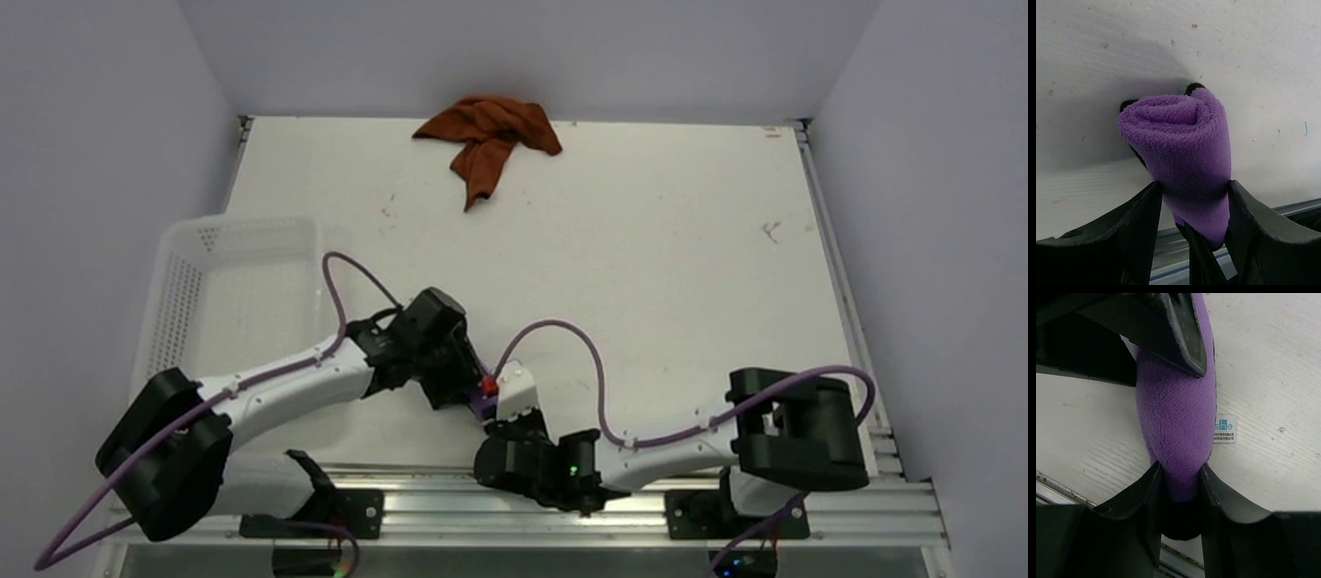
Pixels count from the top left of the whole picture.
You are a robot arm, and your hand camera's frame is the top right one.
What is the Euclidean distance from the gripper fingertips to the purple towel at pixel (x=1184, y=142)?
4.6 cm

